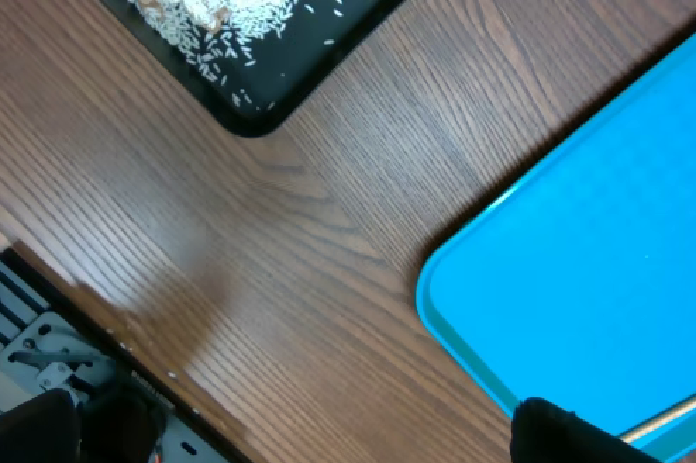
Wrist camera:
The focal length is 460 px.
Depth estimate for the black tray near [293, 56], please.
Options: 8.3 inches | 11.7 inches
11.7 inches
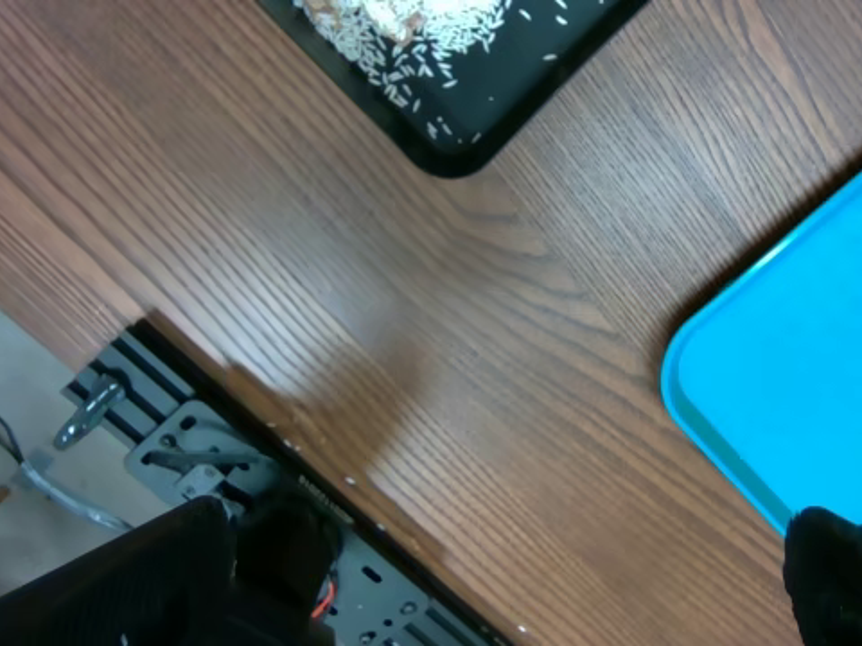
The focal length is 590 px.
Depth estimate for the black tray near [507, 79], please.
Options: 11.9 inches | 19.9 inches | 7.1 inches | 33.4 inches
11.9 inches
